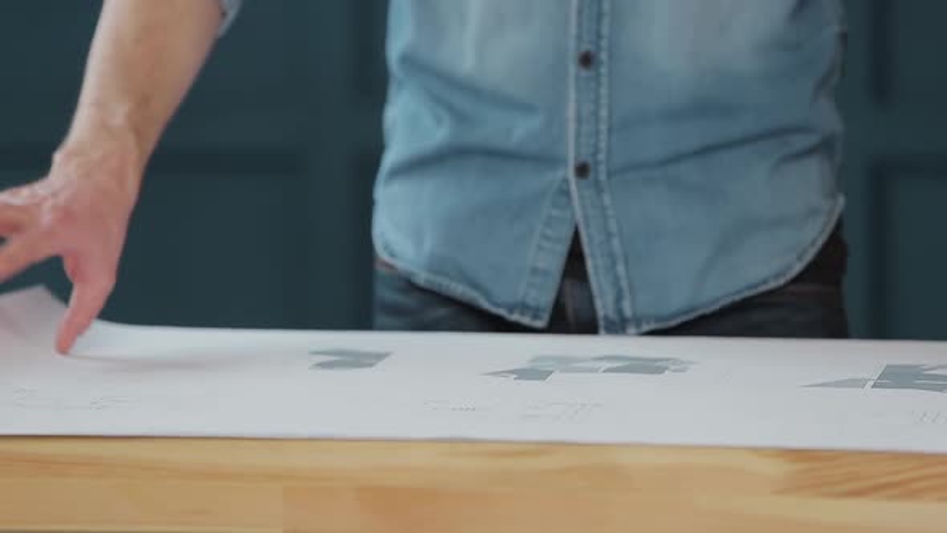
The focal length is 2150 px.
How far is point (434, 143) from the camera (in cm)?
173.9
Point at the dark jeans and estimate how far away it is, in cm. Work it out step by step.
Position in the image: (577, 307)
Endpoints: (374, 310), (843, 304)
Apparent size = sqrt((843 - 374)^2 + (310 - 304)^2) = 469 px
Physical size: about 37.0 cm
Distance = focal length * physical size / apparent size = 2150 * 37.0 / 469 = 169.6 cm
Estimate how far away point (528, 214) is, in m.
1.708
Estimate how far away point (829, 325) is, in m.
1.712
